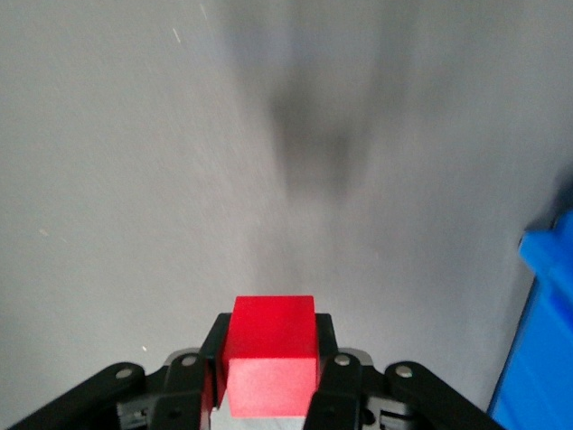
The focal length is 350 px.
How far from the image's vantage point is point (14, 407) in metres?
0.328

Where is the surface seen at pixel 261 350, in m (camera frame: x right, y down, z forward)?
(-0.009, 0.049, 0.125)

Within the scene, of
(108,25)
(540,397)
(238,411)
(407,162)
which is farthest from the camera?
(540,397)

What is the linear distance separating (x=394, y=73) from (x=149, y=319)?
23.8 centimetres

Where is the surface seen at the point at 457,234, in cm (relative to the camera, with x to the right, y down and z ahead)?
(11.0, 1.2, 22.2)

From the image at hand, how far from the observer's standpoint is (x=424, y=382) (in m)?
0.103

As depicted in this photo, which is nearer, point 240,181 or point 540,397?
point 240,181

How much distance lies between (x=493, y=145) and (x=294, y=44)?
0.121 meters

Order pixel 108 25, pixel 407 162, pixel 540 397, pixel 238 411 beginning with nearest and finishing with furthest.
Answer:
pixel 238 411 → pixel 108 25 → pixel 407 162 → pixel 540 397

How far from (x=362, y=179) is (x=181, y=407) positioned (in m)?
0.151

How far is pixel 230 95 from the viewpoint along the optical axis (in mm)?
178

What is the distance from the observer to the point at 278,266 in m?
0.240

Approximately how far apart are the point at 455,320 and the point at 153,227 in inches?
9.04

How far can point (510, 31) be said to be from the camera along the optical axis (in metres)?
0.161

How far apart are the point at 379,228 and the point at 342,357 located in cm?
12.0

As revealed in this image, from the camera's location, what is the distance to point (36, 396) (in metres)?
0.319

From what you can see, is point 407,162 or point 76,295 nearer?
point 407,162

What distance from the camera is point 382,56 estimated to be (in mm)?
168

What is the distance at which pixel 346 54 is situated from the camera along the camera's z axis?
0.167 meters

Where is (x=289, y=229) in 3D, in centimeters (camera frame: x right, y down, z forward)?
(0.2, 0.9, 22.4)

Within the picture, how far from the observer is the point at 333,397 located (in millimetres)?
91

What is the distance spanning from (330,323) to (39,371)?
0.957 feet
